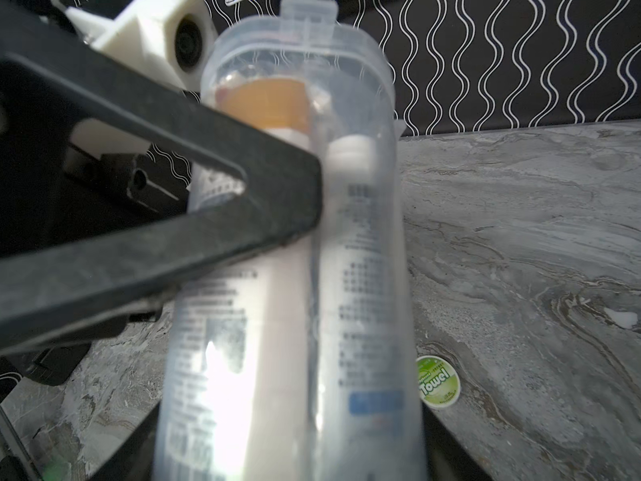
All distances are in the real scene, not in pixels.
<question>What's the length of the vector from pixel column 568, row 195 to pixel column 425, row 108?</question>
<answer>around 29.1 cm</answer>
<question>Which one is more in the foreground, pixel column 568, row 195 or pixel column 448, row 440?</question>
<answer>pixel column 448, row 440</answer>
<question>what is distance of pixel column 6, row 441 to the camera</question>
<answer>around 38.7 cm</answer>
<question>Out of pixel column 206, row 336 and pixel column 425, row 108, which is closer in?</question>
<answer>pixel column 206, row 336</answer>
<question>For pixel column 584, row 377 and pixel column 323, row 78, which is farther from the camera?</question>
<answer>pixel column 584, row 377</answer>
